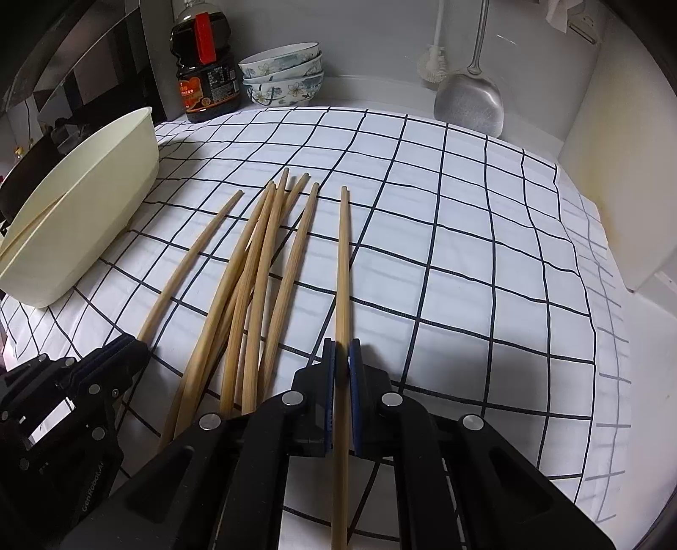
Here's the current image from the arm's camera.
Prompt: Find the depth of pixel 191,367.
Response: About 11.5 centimeters

Prompt: Find the depth of pixel 393,474.
Response: About 9.5 centimeters

Prompt: Find the depth of pixel 200,389.
Response: About 11.3 centimeters

